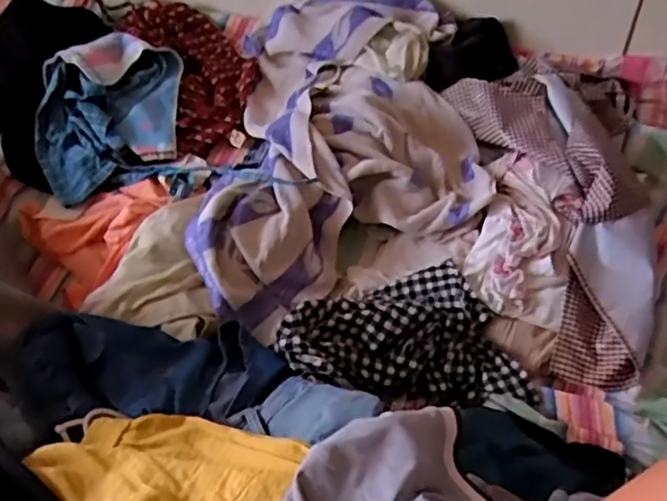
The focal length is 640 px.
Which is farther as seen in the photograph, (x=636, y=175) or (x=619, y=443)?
(x=636, y=175)

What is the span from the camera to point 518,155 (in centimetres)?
102.7

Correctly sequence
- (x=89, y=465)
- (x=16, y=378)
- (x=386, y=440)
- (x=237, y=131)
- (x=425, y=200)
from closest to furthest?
(x=386, y=440) < (x=89, y=465) < (x=16, y=378) < (x=425, y=200) < (x=237, y=131)

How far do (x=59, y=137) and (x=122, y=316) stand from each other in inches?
16.53

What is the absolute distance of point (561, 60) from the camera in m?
1.17

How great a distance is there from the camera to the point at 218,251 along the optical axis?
898mm

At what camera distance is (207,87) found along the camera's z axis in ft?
3.94

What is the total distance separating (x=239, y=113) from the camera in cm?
117.5

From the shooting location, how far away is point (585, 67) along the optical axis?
1.18 metres

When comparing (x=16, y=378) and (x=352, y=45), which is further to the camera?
(x=352, y=45)

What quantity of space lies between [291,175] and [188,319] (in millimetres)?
270

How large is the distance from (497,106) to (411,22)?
258 mm

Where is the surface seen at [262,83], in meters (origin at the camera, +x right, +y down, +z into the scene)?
(-0.135, -0.314, 1.209)

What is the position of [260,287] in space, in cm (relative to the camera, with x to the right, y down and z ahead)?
(-10.5, 5.3, 91.7)

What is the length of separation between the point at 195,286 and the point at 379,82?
1.645 feet

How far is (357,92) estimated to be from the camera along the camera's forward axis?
3.526ft

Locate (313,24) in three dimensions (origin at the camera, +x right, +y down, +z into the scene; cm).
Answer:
(-3.8, -42.4, 120.6)

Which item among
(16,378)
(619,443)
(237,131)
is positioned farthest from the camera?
(237,131)

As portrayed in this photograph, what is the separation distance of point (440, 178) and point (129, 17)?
75.4 cm

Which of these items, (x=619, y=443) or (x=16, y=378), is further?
(x=619, y=443)

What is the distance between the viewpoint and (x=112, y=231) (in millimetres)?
953

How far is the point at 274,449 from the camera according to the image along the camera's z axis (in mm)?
607

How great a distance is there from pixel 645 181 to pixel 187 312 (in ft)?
2.43
